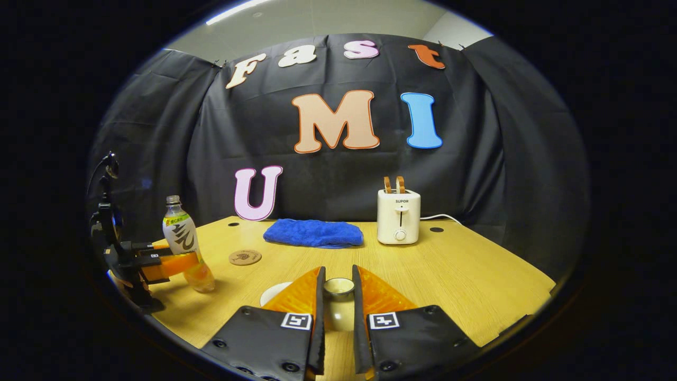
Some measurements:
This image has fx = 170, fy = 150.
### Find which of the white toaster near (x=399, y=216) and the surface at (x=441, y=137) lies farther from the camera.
The surface at (x=441, y=137).

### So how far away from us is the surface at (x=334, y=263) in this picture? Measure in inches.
Around 15.4 inches.

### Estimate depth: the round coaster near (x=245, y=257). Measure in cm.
Around 37.4 centimeters.

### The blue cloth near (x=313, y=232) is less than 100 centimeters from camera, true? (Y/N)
Y.

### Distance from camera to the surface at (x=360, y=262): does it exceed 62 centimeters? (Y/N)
N.

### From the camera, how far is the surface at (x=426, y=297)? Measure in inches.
Around 8.7 inches.

